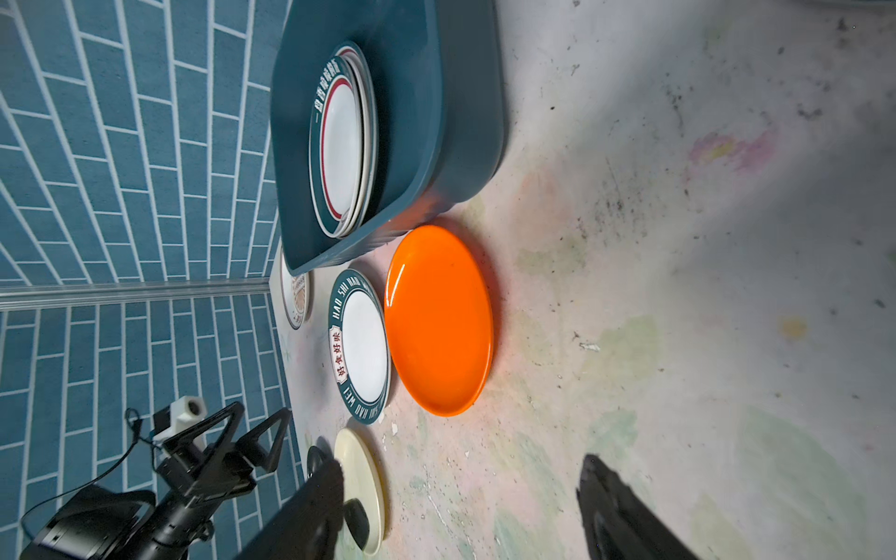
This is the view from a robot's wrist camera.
the plastic bin near column 452, row 47 up/down offset (gripper frame): up: 121 millimetres
Euclidean distance to the orange plate near column 440, row 333 from fingertips: 188 millimetres
sensor-to-plastic bin near column 452, row 47 distance: 165 millimetres
